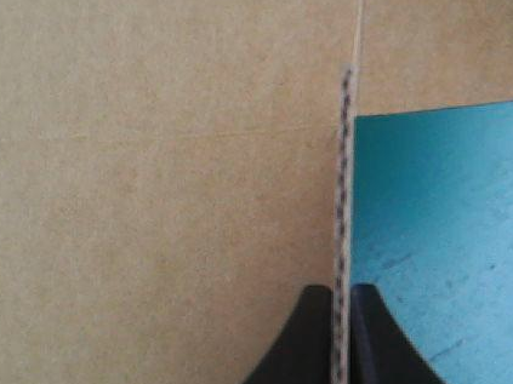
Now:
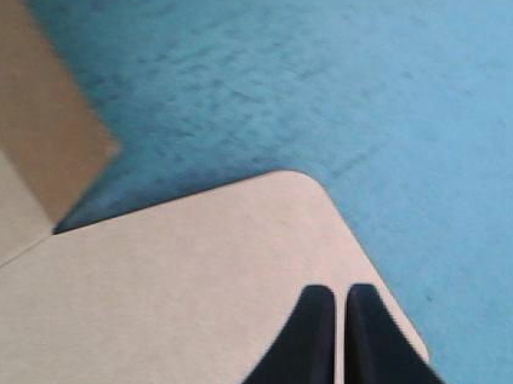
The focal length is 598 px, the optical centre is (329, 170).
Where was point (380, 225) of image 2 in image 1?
out of view
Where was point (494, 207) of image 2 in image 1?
out of view
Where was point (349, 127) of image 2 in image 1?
[428, 312]
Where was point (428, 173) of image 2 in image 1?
out of view
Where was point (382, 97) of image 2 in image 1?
[461, 283]
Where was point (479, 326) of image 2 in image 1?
out of view
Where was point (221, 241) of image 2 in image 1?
out of view
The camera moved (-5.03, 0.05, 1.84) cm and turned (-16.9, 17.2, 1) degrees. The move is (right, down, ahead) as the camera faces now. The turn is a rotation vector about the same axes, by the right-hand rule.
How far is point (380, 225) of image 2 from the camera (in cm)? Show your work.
Same point in image 1: out of view, so can't triangulate
Depth: about 28.1 cm
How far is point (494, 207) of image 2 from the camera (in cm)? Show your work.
Same point in image 1: out of view, so can't triangulate
Depth: about 29.7 cm
